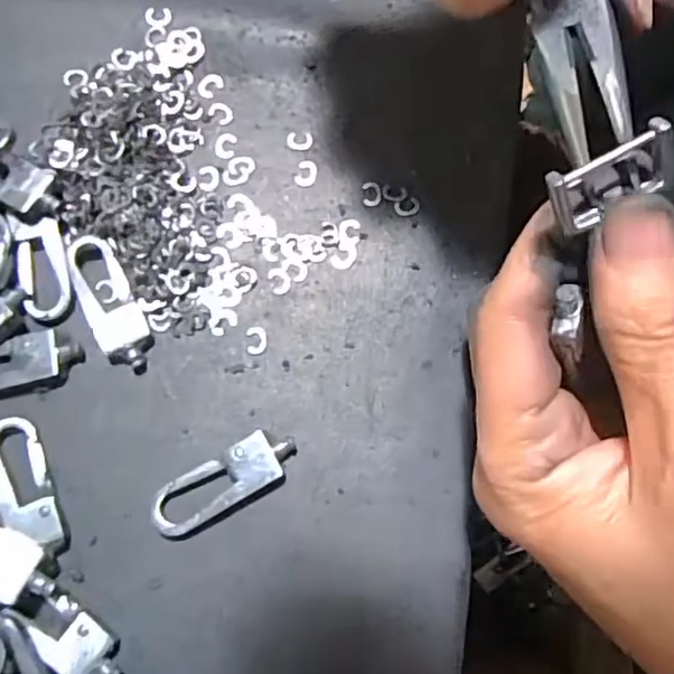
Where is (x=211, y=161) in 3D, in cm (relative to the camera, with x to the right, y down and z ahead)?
(-4.1, -5.7, 21.4)

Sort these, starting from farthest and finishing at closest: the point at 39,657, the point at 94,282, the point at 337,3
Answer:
the point at 337,3
the point at 94,282
the point at 39,657

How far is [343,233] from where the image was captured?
0.208 meters

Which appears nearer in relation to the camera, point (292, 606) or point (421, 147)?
point (292, 606)

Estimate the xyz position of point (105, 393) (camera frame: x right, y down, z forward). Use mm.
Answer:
(-69, 17, 195)

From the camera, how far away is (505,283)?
0.506 ft

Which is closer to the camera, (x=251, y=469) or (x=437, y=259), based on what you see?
(x=251, y=469)

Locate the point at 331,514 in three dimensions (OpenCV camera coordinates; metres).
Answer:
(-0.001, 0.051, 0.188)

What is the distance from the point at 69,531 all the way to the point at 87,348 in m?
0.053

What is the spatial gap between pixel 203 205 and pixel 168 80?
0.047m

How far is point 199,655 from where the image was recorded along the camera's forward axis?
0.594 ft

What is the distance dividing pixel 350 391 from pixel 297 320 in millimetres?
27

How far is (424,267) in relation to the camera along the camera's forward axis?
0.207 m

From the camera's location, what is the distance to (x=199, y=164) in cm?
21.3

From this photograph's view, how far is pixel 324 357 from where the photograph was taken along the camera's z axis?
200 millimetres

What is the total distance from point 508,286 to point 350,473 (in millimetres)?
73

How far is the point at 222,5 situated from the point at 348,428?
150 millimetres

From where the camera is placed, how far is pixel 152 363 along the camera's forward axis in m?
0.197

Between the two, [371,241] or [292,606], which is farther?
[371,241]

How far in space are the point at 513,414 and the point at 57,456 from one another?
129 millimetres

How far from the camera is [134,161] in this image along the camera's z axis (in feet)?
0.677

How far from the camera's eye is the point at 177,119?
215 millimetres

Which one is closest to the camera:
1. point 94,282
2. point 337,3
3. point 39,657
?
point 39,657
